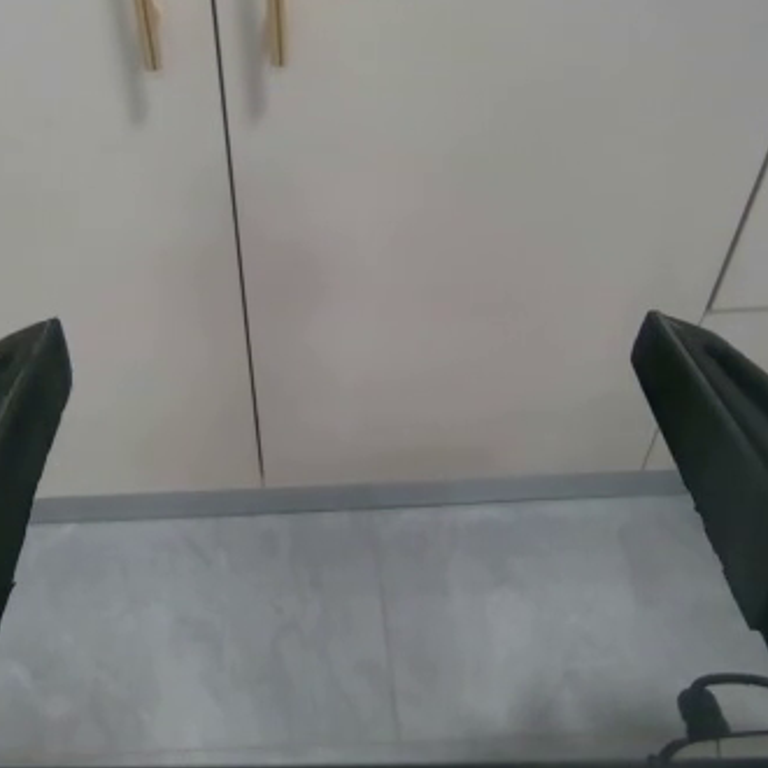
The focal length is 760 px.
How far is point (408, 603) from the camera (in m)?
0.81
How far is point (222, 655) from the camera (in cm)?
77.6
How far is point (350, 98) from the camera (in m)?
0.53
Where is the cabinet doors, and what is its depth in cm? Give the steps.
Position in the image: (492, 205)
Edges: (240, 216), (736, 216)
Size in pixels = 736 - 240 = 496 px
Physical size ≈ 40.1 cm
Depth = focal length · physical size / size in pixels = 760 · 40.1 / 496 = 61.4 cm
